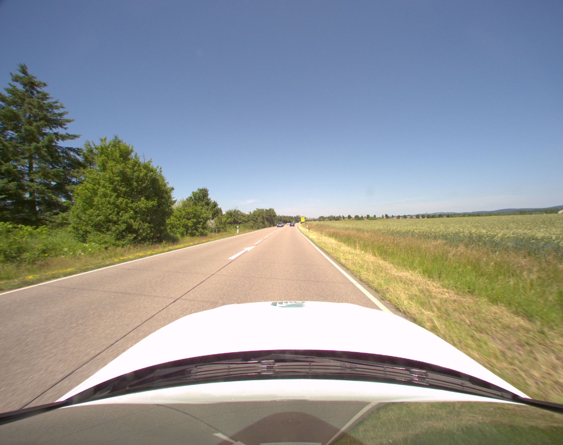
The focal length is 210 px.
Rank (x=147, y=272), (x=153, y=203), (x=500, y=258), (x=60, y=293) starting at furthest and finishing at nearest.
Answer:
(x=153, y=203)
(x=147, y=272)
(x=500, y=258)
(x=60, y=293)

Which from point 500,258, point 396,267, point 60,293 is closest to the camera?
point 60,293

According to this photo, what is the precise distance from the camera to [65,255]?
33.6 ft

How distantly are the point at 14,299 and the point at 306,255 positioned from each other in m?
8.38

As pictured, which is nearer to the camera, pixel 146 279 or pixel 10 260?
pixel 146 279

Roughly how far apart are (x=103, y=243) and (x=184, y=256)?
6494 millimetres

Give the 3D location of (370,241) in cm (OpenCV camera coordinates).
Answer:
(510, 121, 1259)

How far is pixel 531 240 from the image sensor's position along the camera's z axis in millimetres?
6794

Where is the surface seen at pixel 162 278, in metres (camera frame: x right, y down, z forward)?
(-3.42, 1.56, 5.85)

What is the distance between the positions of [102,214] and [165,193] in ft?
17.3

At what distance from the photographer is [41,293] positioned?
467 centimetres

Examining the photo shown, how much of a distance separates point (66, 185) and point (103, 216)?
362 inches

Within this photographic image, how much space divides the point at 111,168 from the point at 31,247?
21.8ft

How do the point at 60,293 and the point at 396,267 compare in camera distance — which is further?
the point at 396,267

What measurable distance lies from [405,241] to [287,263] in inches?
231

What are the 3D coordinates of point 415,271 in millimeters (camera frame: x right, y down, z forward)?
(4054, 1553, 6544)

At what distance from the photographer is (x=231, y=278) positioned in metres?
5.83

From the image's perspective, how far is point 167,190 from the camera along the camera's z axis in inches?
705

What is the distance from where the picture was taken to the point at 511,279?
14.9ft

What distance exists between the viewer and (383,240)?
38.4 feet

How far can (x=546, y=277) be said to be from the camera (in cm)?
460

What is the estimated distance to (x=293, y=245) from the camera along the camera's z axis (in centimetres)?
1408

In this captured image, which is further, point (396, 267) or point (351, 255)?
point (351, 255)
